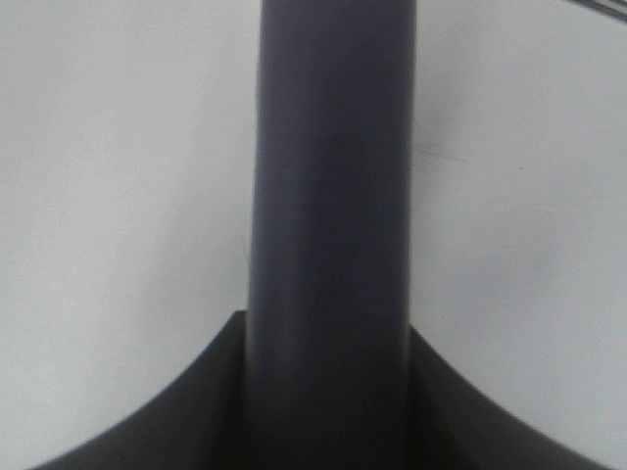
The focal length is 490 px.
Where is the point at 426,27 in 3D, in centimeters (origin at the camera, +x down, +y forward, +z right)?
(-8.2, 21.4, 4.9)

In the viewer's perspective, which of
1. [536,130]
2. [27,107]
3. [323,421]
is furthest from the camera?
[536,130]

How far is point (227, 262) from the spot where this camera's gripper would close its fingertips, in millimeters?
92

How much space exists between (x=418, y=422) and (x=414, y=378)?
0.036 ft

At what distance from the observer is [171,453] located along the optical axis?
0.063 meters

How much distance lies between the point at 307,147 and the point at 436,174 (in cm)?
14.4

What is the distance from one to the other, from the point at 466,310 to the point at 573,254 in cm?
5.9

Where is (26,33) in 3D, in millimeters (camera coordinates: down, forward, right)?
(-69, 184, -107)

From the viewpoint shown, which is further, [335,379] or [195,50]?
[195,50]

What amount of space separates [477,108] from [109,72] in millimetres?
155

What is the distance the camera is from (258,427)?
3.30 inches

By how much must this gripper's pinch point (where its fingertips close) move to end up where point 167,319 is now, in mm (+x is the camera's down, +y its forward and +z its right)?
(10, 81, -60)

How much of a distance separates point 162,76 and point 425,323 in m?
0.154

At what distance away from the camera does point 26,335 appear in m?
0.191

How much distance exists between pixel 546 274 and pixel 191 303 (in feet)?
0.533

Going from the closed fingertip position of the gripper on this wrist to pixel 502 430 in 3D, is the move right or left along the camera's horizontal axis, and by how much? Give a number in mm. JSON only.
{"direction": "right", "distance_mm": 26}

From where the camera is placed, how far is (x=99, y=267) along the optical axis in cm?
19.5

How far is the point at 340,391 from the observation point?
0.084 meters

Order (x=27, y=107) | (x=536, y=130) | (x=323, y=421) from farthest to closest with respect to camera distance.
(x=536, y=130)
(x=27, y=107)
(x=323, y=421)

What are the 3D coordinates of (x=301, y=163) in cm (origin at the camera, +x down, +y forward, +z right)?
(-1.0, 8.6, -0.2)

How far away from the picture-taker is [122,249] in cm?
19.6

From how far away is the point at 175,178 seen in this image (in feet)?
0.649

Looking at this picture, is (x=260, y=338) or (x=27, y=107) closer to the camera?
(x=260, y=338)

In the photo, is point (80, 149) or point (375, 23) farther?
point (80, 149)

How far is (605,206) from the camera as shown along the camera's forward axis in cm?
23.4

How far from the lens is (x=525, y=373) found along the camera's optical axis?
0.235 m

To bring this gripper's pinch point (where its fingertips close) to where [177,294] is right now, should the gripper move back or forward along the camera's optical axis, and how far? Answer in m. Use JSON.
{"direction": "forward", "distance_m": 0.081}
